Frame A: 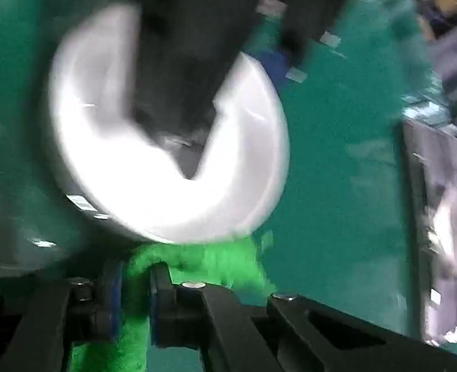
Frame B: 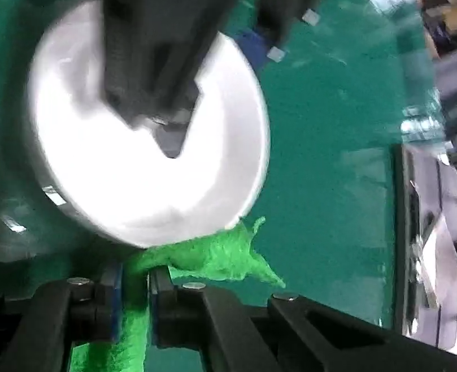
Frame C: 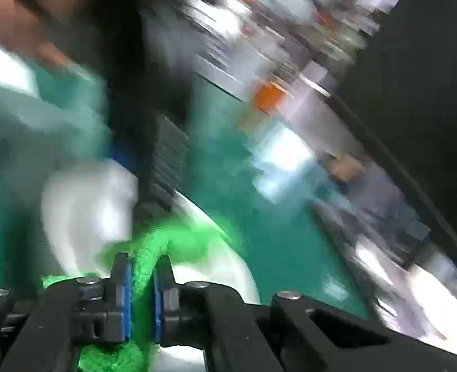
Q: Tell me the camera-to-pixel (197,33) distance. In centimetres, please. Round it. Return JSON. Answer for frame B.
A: {"result_cm": 12}
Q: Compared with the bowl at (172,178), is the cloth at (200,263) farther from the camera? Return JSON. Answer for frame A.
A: {"result": false}
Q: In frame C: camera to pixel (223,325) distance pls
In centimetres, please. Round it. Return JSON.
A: {"result_cm": 8}
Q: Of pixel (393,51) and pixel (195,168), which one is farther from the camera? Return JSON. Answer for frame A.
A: {"result": "pixel (393,51)"}
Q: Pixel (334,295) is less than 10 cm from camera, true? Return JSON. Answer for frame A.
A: {"result": false}
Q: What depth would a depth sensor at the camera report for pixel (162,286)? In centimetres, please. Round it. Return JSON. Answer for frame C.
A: {"result_cm": 11}
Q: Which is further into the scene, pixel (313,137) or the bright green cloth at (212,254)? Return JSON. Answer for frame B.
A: {"result": "pixel (313,137)"}
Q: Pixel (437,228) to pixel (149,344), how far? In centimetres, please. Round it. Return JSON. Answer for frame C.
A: {"result_cm": 43}
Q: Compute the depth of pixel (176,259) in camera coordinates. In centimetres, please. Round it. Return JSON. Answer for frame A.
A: {"result_cm": 16}
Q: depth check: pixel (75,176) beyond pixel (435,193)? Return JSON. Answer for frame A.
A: {"result": false}
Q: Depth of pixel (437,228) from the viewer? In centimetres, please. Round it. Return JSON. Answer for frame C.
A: {"result_cm": 45}
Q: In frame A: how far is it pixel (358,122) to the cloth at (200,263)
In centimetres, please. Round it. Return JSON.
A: {"result_cm": 25}
